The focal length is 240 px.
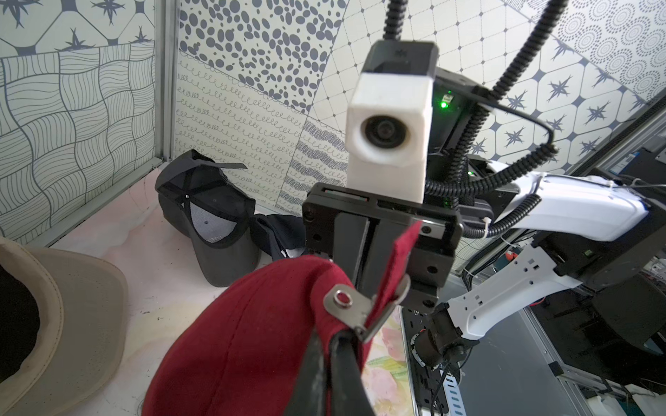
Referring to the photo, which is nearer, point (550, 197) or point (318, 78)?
point (550, 197)

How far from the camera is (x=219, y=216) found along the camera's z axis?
571 millimetres

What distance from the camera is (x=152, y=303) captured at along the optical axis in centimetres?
39.8

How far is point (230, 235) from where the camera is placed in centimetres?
53.1

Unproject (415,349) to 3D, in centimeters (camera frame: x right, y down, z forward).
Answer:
(18.3, 29.3, 53.5)

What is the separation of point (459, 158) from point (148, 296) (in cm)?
50.1

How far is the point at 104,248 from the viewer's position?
0.422m

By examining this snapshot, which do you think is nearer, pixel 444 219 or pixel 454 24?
pixel 444 219

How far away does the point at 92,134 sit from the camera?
432 millimetres

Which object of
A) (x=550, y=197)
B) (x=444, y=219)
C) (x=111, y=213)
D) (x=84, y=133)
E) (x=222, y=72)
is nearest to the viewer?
(x=444, y=219)

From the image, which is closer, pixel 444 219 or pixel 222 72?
pixel 444 219

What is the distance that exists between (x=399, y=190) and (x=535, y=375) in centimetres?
84.6

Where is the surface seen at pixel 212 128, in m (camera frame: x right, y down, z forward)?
(-0.325, -0.201, 0.626)

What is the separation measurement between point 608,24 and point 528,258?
0.443 m

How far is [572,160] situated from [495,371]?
0.530m

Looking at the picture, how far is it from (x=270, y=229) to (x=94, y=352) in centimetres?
28.9

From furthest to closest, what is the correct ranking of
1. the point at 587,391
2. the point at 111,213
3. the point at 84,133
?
the point at 587,391
the point at 111,213
the point at 84,133

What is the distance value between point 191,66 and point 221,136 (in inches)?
6.41

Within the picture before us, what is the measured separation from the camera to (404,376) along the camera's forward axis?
0.509 m

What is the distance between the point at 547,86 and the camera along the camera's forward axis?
50.4 centimetres

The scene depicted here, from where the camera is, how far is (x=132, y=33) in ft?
1.416

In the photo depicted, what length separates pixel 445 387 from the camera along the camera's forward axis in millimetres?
525

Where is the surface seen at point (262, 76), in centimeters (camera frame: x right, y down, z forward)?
(-16.3, -28.7, 54.0)
